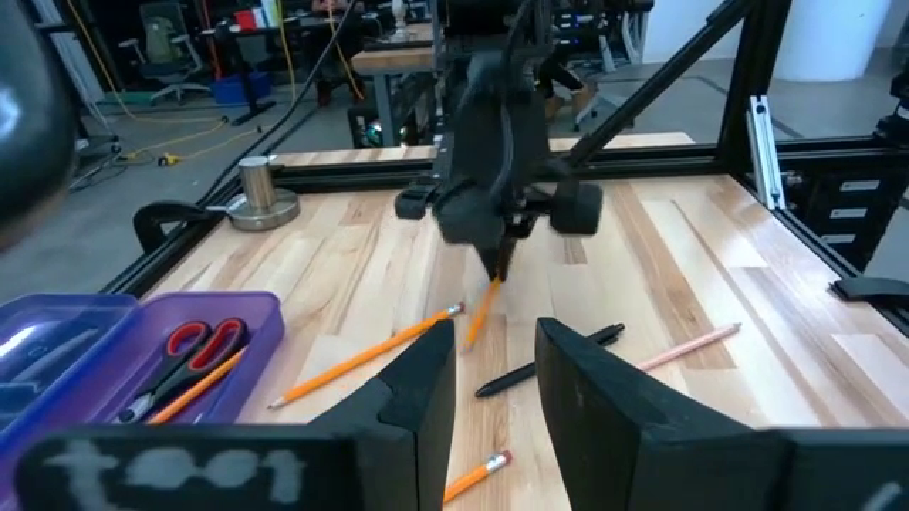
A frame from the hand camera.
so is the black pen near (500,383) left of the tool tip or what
Nope
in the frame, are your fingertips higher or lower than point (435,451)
Higher
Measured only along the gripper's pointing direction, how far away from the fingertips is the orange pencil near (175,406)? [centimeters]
19.7
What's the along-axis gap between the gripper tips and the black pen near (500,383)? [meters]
0.204
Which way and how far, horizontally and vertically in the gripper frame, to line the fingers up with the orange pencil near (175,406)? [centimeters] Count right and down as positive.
(-23.0, 17.3)
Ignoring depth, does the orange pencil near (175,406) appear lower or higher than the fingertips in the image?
Lower
